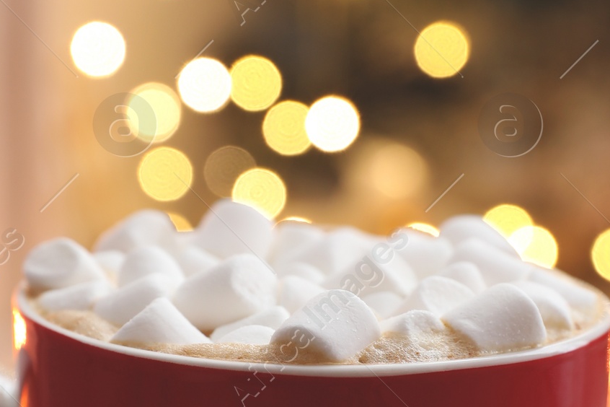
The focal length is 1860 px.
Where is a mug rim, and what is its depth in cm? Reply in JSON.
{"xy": [334, 372], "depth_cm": 26.4}
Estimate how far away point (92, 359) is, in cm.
27.6
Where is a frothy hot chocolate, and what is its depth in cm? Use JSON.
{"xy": [303, 289], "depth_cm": 29.2}
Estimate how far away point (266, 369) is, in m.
0.265
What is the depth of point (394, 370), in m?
0.267
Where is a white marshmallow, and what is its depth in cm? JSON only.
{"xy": [328, 328], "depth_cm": 26.7}
